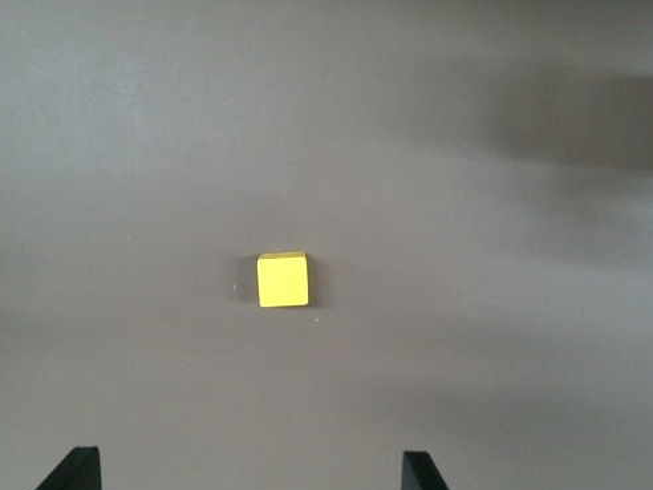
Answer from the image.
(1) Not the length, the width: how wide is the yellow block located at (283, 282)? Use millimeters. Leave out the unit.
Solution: 53
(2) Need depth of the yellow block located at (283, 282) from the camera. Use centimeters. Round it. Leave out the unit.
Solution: 51
